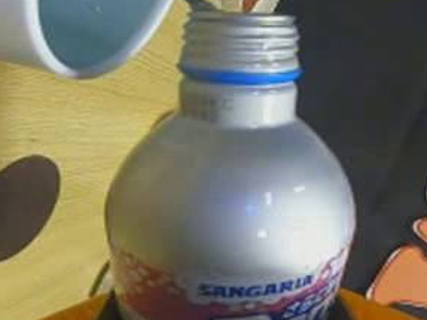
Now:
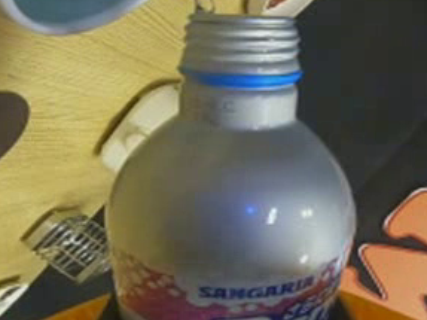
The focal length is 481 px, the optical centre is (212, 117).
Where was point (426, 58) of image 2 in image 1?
[402, 30]
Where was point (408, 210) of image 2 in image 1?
out of view
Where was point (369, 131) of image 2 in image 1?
[376, 113]
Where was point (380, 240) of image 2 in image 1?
out of view
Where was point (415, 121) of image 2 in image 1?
[415, 91]
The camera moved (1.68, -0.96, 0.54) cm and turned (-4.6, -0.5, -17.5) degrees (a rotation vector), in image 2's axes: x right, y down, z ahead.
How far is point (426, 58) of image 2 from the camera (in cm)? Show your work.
Same point in image 1: (402, 30)
Lens distortion: too large to triangulate
Depth ≈ 66.8 cm
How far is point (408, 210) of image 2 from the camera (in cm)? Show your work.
Same point in image 1: out of view, so can't triangulate
Depth ≈ 65.9 cm
